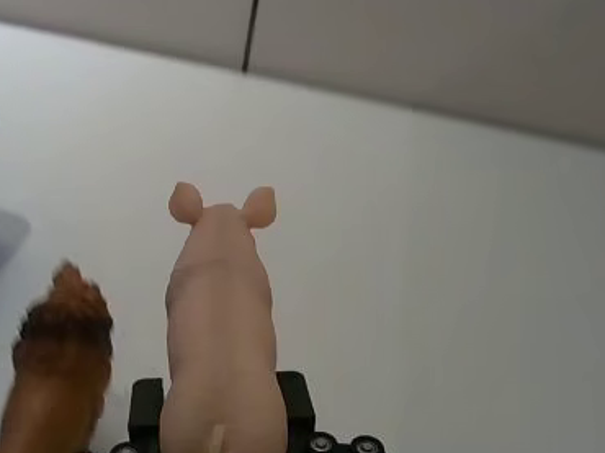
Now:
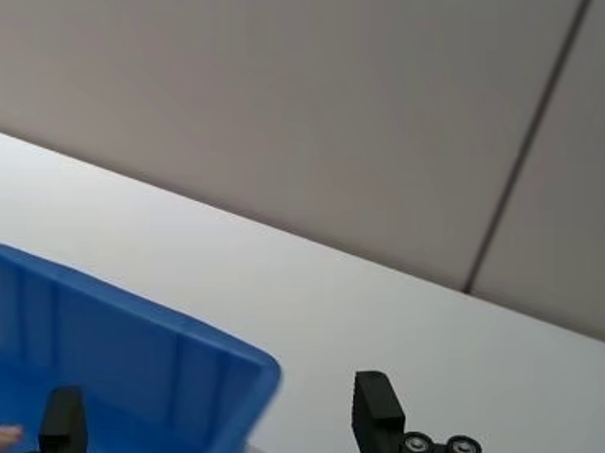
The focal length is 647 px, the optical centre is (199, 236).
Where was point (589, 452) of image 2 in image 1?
[331, 182]
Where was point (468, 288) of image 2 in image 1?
[245, 67]
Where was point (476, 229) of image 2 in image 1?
[239, 5]
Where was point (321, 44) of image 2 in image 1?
out of view
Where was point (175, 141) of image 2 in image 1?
out of view
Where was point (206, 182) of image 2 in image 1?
out of view
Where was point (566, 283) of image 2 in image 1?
[325, 49]
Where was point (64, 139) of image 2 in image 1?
out of view
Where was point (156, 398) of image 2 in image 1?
out of view
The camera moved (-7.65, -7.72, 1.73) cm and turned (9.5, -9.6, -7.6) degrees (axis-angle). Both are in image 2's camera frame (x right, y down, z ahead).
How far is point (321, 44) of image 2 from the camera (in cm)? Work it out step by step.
In image 1: out of view, so can't triangulate
Depth by eye ≈ 46.6 cm
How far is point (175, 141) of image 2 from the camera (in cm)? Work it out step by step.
In image 1: out of view, so can't triangulate
Depth by eye ≈ 55.7 cm
